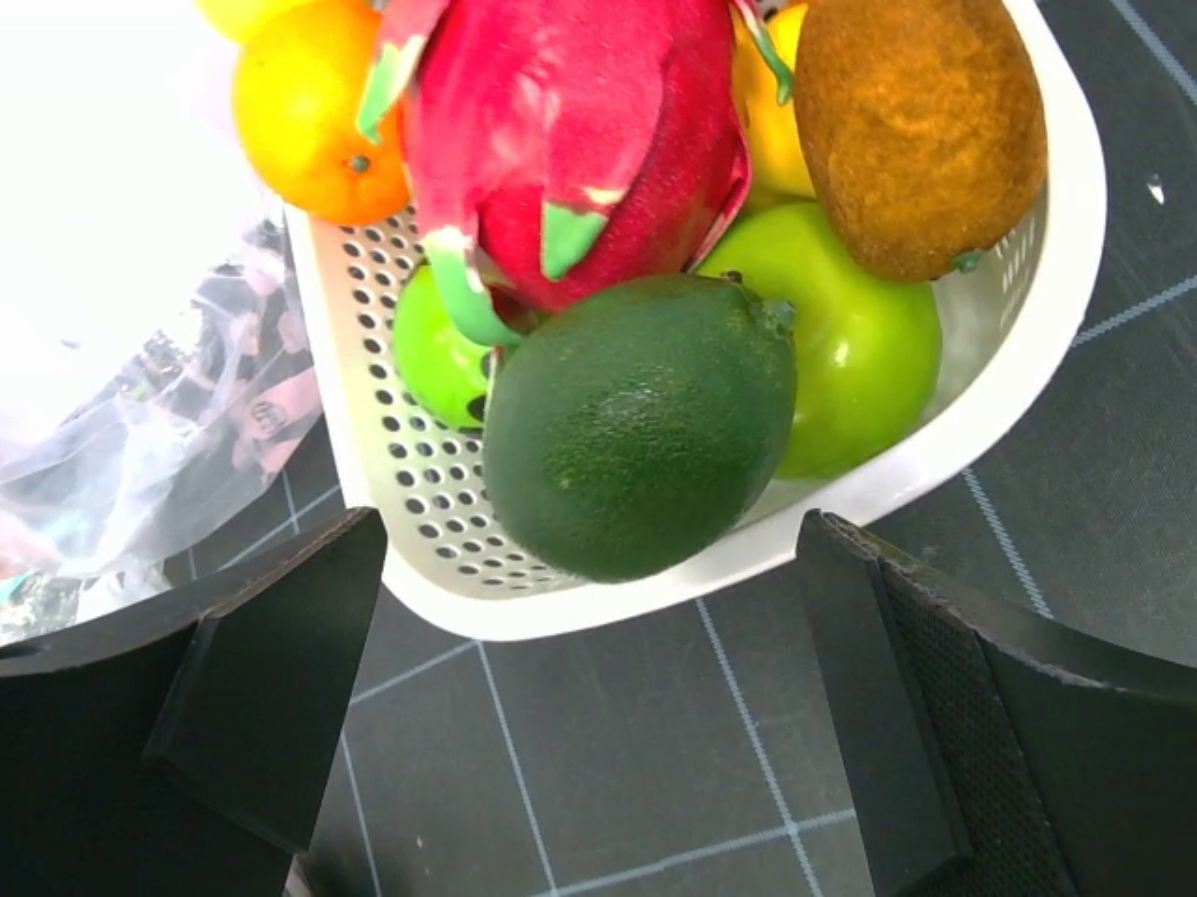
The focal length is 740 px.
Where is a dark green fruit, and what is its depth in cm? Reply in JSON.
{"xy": [636, 451], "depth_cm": 14.6}
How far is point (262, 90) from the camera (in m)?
0.243
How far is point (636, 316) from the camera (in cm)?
14.9
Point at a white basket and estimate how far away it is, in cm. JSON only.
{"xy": [1057, 309], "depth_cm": 14.9}
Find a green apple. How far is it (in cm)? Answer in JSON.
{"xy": [851, 357], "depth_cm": 18.5}
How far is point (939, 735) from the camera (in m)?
0.090
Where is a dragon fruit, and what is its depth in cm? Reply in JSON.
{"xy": [563, 131], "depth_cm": 15.7}
